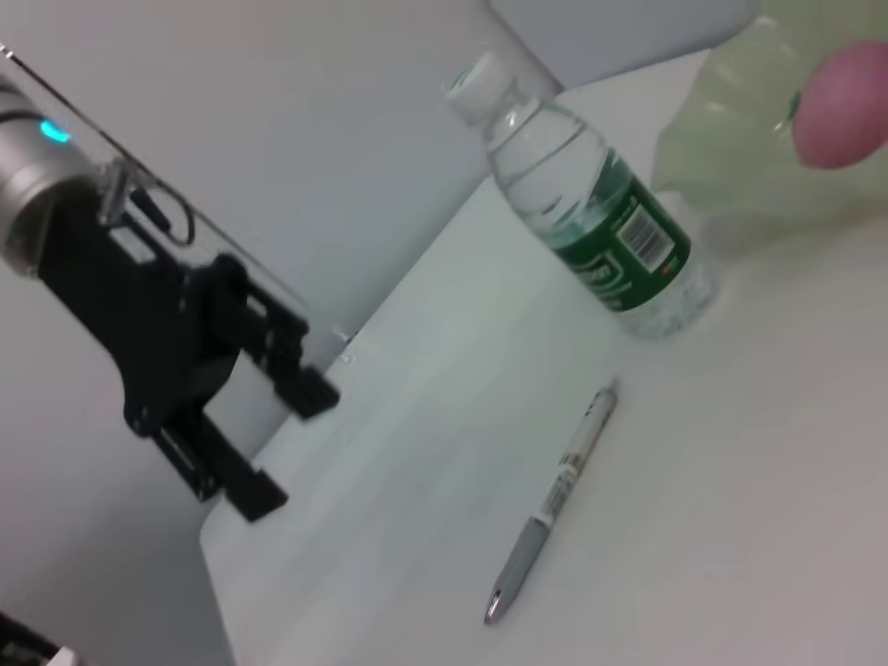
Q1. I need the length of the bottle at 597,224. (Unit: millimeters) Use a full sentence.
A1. From one end to the other, the bottle at 597,224 is roughly 178 millimeters.

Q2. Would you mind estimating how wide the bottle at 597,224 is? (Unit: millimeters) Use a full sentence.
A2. The true width of the bottle at 597,224 is 58 millimeters.

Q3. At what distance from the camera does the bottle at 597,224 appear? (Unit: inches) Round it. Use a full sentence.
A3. The estimated depth of the bottle at 597,224 from the camera is 17 inches.

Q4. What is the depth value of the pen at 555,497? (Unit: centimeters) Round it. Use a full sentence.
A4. The range from the camera to the pen at 555,497 is 43 centimeters.

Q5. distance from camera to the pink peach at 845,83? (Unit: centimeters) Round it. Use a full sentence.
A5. From where the picture was taken, the pink peach at 845,83 is about 40 centimeters away.

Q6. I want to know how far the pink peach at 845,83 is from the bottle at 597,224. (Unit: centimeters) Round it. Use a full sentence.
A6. distance from the pink peach at 845,83 to the bottle at 597,224 is roughly 13 centimeters

